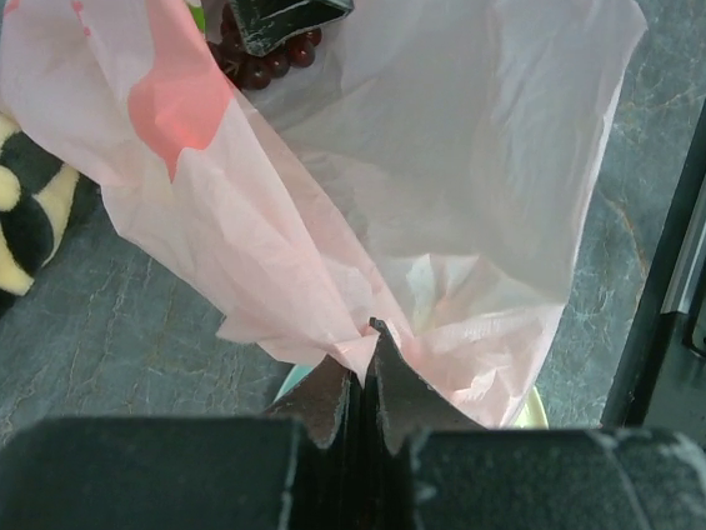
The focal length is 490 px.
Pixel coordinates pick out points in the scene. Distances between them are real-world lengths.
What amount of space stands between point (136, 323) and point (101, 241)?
0.060 meters

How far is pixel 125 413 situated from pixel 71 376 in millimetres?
41

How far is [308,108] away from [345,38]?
2.04 inches

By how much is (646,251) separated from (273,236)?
0.398 meters

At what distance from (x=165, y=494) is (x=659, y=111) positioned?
539 millimetres

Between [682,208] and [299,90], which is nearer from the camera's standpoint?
[299,90]

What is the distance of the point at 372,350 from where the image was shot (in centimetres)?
11.7

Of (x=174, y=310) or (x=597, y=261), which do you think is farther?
(x=597, y=261)

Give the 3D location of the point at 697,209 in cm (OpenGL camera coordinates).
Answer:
(32.1, 5.2, -44.0)

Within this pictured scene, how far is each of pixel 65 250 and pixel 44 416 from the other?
106mm

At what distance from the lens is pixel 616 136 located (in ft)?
1.421

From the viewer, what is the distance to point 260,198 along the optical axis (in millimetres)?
140

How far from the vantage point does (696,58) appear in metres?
0.470

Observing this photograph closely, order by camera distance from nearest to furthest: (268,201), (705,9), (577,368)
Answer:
1. (268,201)
2. (577,368)
3. (705,9)

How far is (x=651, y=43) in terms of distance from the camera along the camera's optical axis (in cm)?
46.1

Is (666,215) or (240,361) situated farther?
(666,215)

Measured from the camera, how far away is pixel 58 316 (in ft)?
1.047

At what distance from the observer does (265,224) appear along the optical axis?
0.451 feet

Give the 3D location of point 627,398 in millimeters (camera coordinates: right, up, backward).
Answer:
(230, -111, -396)

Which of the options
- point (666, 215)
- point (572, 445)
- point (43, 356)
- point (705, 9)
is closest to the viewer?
point (572, 445)

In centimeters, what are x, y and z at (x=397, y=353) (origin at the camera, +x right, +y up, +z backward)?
(1.1, -2.1, -11.6)

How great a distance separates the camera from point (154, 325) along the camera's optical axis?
330 mm

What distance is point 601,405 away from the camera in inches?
15.15
